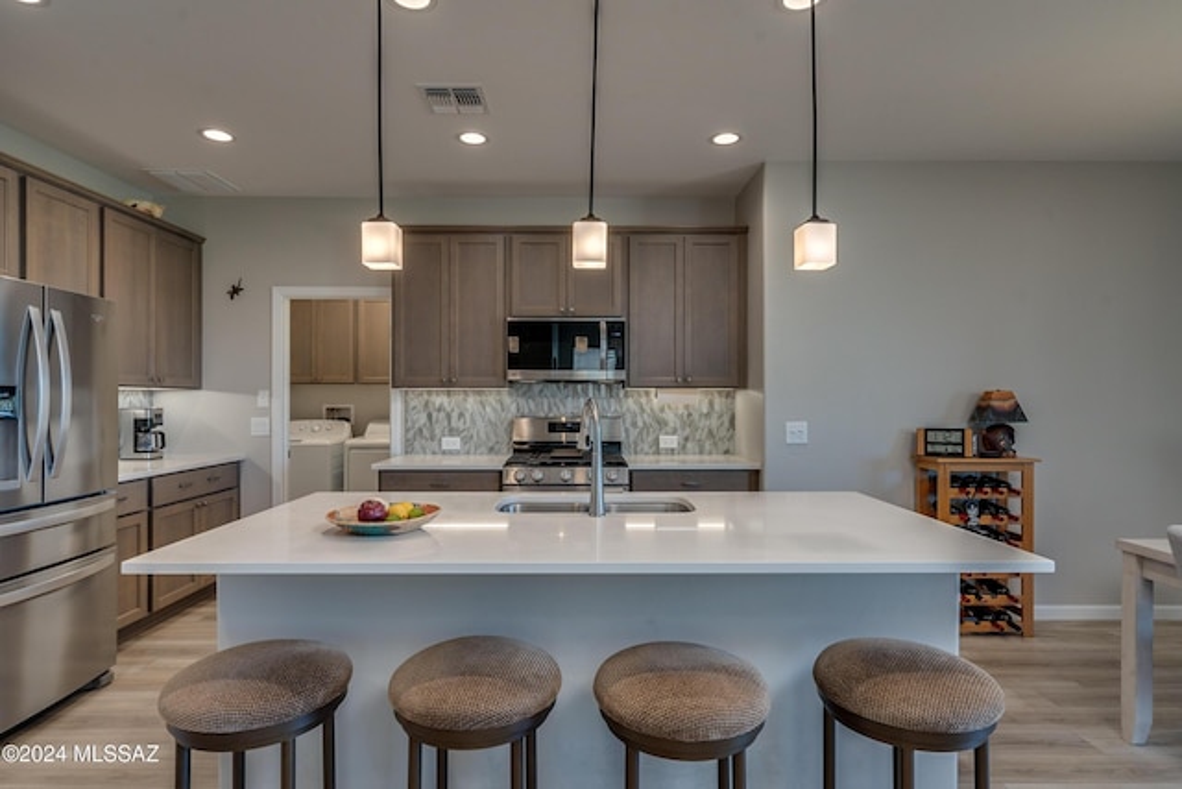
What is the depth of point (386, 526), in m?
1.80
